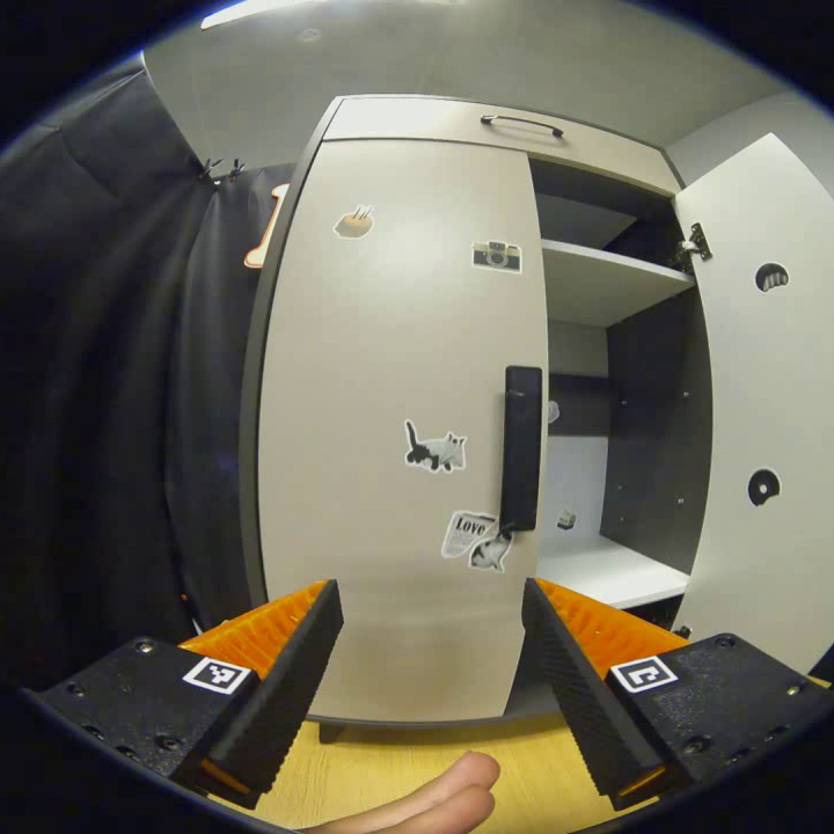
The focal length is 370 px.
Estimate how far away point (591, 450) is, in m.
0.596
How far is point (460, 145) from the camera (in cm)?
31.2
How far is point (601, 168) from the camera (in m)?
0.326
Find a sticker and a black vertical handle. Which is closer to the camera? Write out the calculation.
Sticker: at (436, 455), depth ≈ 29.6 cm
Black vertical handle: at (522, 378), depth ≈ 26.7 cm
Comparison: 26.7 < 29.6
Answer: black vertical handle
